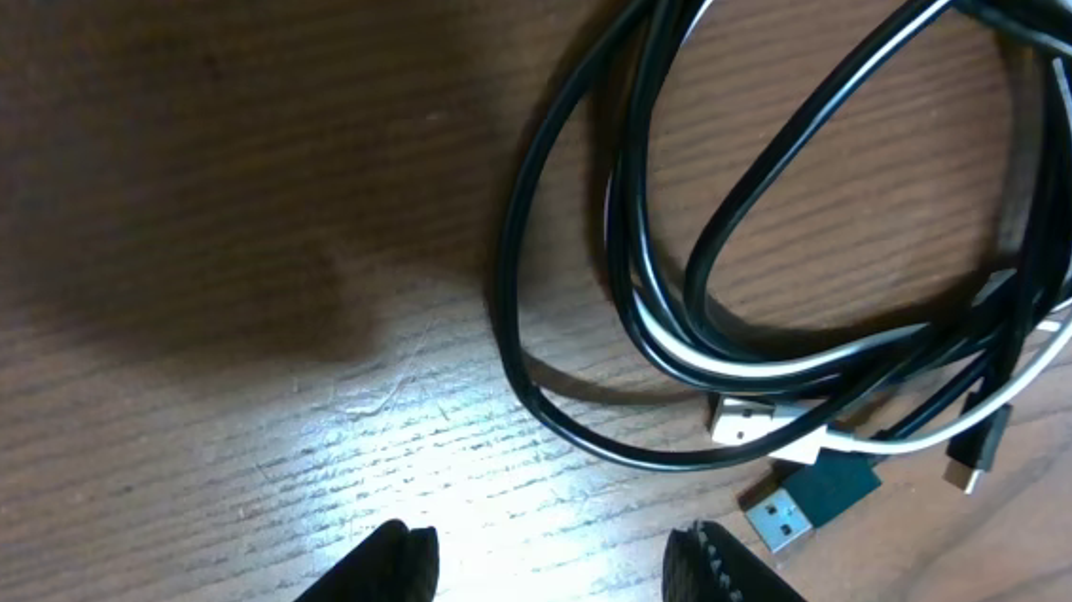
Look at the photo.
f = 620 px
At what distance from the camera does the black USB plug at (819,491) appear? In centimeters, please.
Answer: Estimated at 16 cm.
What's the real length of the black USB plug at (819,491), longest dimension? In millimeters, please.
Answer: About 37 mm, I think.
